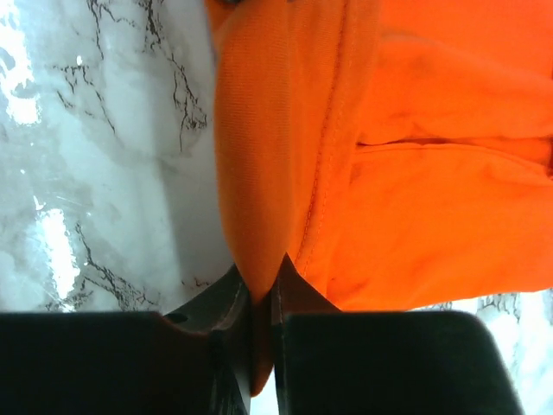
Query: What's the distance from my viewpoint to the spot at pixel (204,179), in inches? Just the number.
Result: 6.1
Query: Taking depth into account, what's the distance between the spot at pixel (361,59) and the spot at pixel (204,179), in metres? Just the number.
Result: 0.092
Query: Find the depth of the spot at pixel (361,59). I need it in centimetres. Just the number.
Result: 15.7
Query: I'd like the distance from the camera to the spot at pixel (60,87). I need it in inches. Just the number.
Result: 5.1
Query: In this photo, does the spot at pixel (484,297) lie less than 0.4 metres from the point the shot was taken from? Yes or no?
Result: yes
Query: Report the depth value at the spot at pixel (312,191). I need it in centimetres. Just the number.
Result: 16.1
